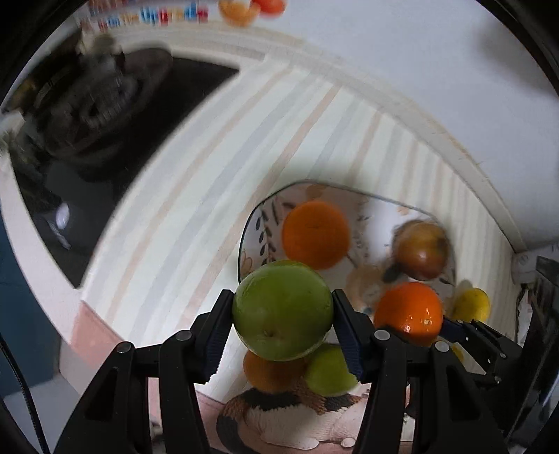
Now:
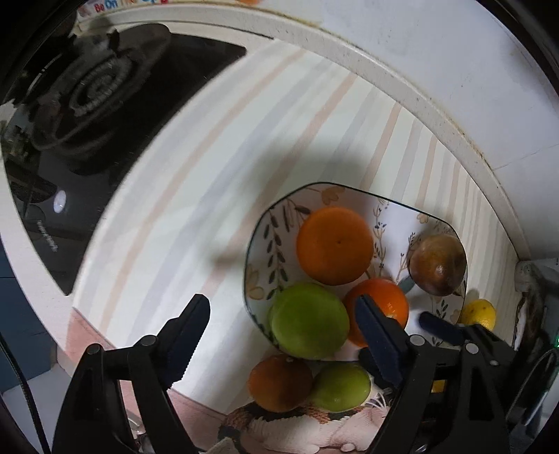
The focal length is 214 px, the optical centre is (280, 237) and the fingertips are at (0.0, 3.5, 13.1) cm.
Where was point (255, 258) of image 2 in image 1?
[248, 247]
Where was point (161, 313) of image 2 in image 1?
[165, 302]
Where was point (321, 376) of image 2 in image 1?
[312, 357]
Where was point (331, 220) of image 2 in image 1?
[311, 212]
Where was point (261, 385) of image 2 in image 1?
[255, 365]
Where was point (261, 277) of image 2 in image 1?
[254, 263]
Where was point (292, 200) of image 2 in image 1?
[280, 197]
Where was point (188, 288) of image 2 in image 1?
[189, 277]
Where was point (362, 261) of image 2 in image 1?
[342, 246]
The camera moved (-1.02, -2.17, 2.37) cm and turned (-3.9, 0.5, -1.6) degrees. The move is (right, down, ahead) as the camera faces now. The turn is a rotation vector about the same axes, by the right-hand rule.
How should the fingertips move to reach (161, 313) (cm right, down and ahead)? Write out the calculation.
Match in image 1: (165, 302)
Lens distortion: too large to triangulate
Estimated depth ≈ 16.8 cm
Right of the camera ≈ -11.1 cm
Down from the camera ≈ 7.1 cm
Offset = (right, down, depth) − fingertips = (-11.1, 7.1, 16.8) − (0.0, 3.5, 13.1) = (-11.1, 3.6, 3.7) cm
Between the fingers? no
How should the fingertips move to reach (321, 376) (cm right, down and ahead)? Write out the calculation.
Match in image 1: (312, 357)
Lens distortion: too large to triangulate
Estimated depth ≈ 15.2 cm
Right of the camera ≈ 3.4 cm
Down from the camera ≈ 11.8 cm
Offset = (right, down, depth) − fingertips = (3.4, 11.8, 15.2) − (0.0, 3.5, 13.1) = (3.4, 8.3, 2.1) cm
Between the fingers? no
